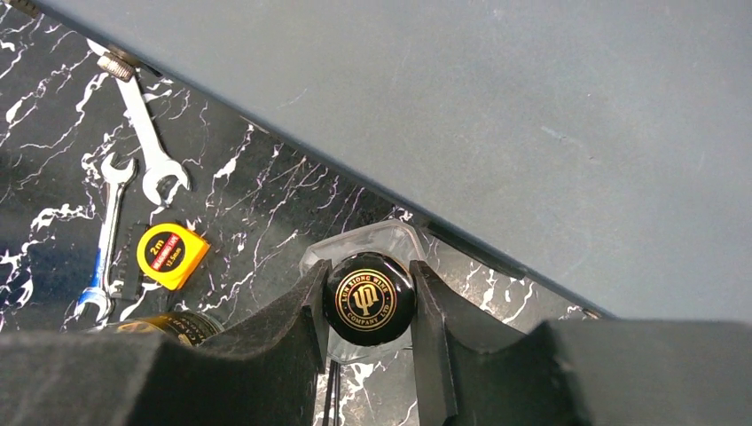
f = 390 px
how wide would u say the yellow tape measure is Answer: 6.0 centimeters
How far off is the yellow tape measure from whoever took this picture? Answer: 37.1 centimeters
